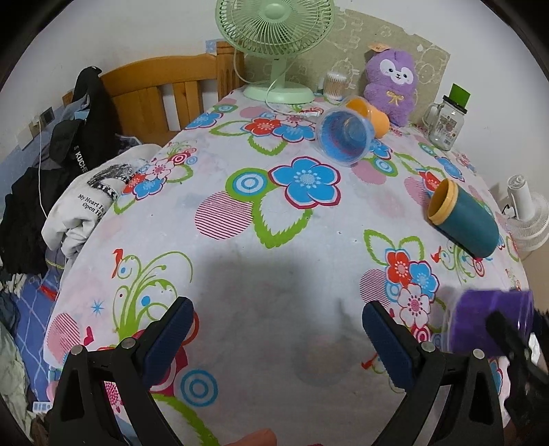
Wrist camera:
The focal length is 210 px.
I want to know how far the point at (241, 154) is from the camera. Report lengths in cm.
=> 25.9 centimeters
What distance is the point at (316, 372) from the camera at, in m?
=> 0.125 meters
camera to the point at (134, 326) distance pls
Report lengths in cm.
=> 12.8 centimeters
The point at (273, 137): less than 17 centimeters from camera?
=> no
